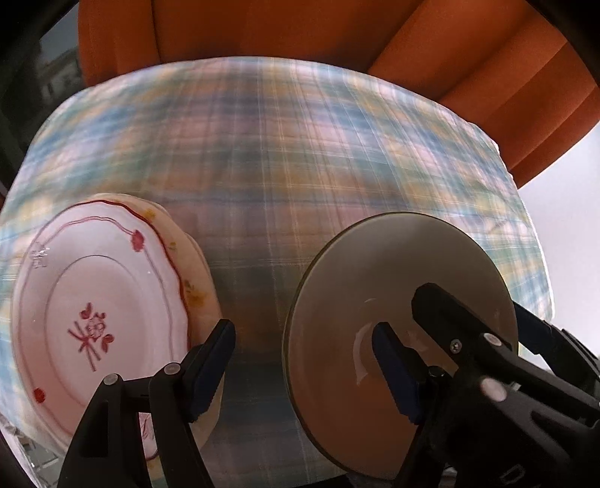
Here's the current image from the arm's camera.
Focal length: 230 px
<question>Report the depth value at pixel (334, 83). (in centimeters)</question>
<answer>That's 32.4 centimeters.</answer>
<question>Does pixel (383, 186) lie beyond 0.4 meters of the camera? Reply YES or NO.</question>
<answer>NO.</answer>
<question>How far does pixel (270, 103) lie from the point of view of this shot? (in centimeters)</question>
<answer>25.6 centimeters or so.</answer>
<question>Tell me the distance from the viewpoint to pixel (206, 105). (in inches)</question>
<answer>I'd say 9.0 inches.</answer>
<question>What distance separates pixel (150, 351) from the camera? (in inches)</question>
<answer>Roughly 4.3 inches.</answer>
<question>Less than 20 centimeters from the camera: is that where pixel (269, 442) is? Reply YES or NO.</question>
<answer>YES.</answer>
